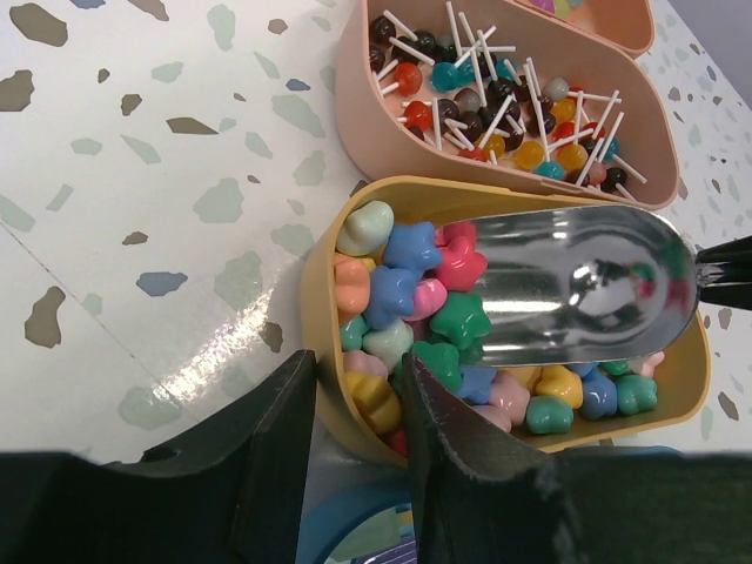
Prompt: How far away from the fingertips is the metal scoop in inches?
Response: 3.9

